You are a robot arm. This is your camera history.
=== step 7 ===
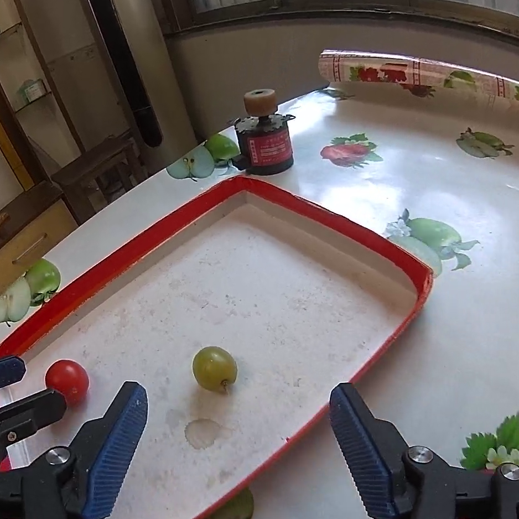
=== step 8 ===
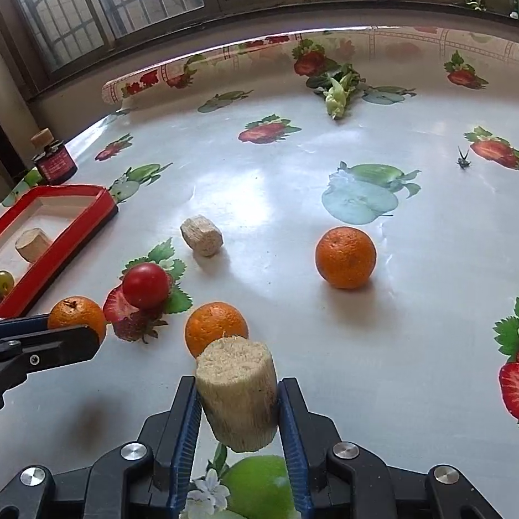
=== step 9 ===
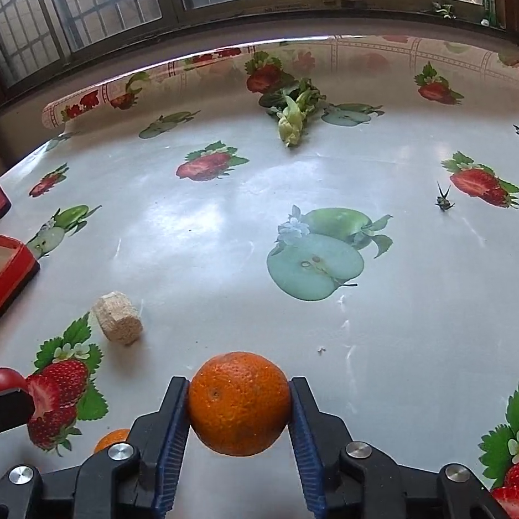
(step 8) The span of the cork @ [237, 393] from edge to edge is 2.6cm.
